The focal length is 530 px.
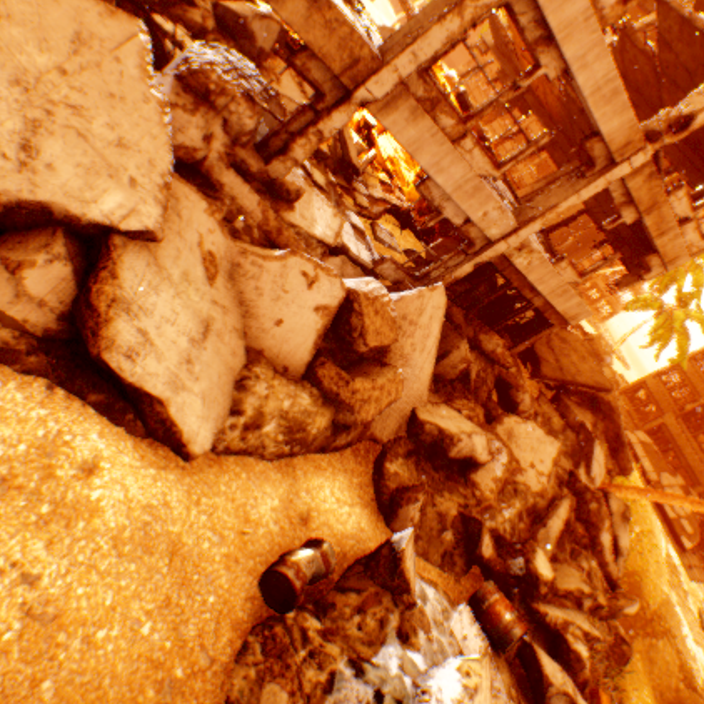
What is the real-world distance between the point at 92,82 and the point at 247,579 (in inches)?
232

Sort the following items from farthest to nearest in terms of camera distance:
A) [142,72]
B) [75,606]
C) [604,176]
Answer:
[604,176]
[142,72]
[75,606]

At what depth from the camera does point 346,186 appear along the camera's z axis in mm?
14134

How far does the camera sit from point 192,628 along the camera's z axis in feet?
20.0

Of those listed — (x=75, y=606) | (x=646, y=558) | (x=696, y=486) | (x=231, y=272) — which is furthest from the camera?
(x=696, y=486)

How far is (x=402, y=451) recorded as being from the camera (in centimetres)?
1037

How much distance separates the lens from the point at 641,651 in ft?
70.3

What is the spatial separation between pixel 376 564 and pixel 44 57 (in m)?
7.13

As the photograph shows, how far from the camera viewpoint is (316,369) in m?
8.68

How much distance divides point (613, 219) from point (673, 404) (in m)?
35.2

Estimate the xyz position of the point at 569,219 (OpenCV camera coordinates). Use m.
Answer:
(7.21, -4.40, 16.53)

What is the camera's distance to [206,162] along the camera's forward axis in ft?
26.3

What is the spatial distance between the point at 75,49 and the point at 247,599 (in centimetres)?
641

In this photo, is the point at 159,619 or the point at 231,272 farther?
the point at 231,272

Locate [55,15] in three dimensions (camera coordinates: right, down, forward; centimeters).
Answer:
(-308, -355, 564)

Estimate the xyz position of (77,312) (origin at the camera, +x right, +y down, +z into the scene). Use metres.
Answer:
(-2.77, -0.45, 5.86)

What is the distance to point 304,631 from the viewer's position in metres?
6.75

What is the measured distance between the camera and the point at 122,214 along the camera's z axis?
590 centimetres

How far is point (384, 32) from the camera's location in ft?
71.9

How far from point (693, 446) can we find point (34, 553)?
39251mm

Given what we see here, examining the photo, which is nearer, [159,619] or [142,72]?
[159,619]

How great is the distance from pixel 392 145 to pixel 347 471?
14.8 meters

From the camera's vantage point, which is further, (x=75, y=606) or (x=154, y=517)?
(x=154, y=517)
